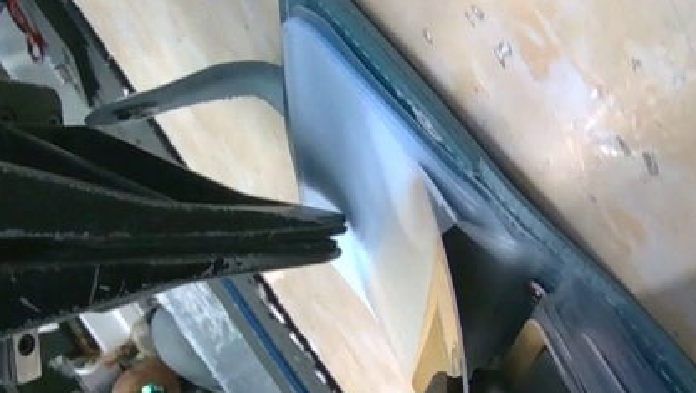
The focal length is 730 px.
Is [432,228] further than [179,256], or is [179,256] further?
[179,256]

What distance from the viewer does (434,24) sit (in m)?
0.118

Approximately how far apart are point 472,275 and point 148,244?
0.073m

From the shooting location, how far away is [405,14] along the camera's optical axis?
12.4 cm

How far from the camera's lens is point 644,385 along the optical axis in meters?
0.102

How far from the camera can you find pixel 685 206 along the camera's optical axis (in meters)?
0.087

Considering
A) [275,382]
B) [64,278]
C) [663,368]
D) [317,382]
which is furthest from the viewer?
[275,382]

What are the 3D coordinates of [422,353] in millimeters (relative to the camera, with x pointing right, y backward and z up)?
(18, -172, -38)

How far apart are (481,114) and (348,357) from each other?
0.193 m

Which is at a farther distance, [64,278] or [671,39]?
[64,278]

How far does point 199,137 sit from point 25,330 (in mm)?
163

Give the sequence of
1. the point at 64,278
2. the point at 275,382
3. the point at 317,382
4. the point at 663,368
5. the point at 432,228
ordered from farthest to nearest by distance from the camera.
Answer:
1. the point at 275,382
2. the point at 317,382
3. the point at 64,278
4. the point at 432,228
5. the point at 663,368

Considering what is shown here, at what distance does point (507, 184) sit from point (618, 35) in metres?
0.038

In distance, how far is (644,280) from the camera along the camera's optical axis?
101 millimetres

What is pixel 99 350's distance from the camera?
1.148 meters

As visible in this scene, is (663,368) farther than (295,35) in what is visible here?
No

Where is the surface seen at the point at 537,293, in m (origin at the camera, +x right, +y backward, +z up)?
(0.032, -0.118, -0.016)

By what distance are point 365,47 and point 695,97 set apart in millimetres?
67

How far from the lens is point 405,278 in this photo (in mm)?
165

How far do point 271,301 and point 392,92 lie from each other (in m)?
0.252

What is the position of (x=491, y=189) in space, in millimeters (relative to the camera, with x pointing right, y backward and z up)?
(24, -119, 1)

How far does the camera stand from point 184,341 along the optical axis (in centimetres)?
94.2

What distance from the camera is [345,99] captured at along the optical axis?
144 mm
